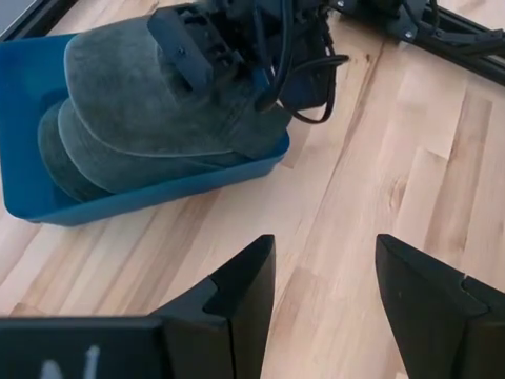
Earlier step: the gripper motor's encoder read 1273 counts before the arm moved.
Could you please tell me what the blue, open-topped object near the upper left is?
It is a blue tray, or shallow bin.
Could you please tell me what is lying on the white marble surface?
The surface is actually light-coloured wood rather than white marble.
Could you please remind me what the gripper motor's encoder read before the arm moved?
The gripper motor's encoder read 1273 counts before the arm moved.
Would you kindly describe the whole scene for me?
A wrist or gripper camera looks down at a wooden surface, with two dark gripper fingers at the bottom of the view. Toward the upper left, a container holds soft, dark greyish fabric items. Another black mechanical device with cables reaches in over them from the top.
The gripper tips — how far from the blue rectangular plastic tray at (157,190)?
Estimated at 9.9 in.
